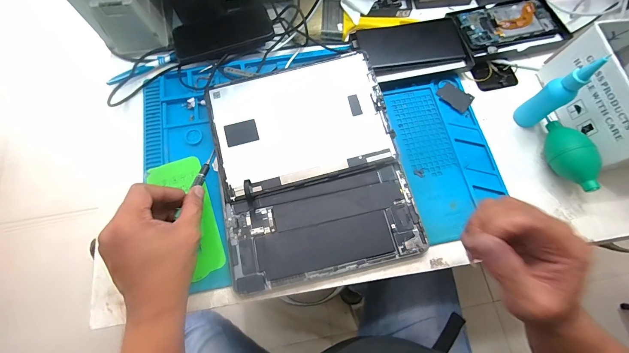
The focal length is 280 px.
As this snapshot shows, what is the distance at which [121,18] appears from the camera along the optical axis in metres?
0.389

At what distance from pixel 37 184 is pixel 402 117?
168.6 centimetres

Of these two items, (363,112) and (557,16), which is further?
(557,16)

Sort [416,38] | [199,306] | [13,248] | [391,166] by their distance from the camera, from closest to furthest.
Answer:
[199,306] < [391,166] < [416,38] < [13,248]

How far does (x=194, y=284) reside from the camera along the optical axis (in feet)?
1.112

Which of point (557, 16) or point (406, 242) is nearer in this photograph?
point (406, 242)

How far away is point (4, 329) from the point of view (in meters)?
1.026

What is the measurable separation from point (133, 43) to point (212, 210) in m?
0.291

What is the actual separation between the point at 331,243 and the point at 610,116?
38.8 cm

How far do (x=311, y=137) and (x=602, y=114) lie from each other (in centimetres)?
37.9

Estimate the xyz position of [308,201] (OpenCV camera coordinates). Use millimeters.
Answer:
(-8, 33, 372)

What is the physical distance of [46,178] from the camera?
1.368 meters

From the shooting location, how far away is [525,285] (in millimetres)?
221

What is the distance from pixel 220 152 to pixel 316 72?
0.580ft

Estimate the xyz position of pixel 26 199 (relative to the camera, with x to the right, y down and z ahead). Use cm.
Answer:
(-125.7, 10.0, 122.6)

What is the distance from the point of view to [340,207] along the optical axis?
0.371m

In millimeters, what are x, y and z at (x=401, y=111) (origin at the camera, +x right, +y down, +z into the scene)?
(131, -98, 422)

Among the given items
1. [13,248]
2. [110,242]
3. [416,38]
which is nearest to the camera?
[110,242]

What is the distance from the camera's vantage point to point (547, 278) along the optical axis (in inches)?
8.88

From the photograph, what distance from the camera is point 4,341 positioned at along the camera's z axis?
1015mm

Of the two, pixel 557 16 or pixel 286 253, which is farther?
pixel 557 16

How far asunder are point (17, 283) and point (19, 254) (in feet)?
0.370

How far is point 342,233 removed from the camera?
36.4 centimetres
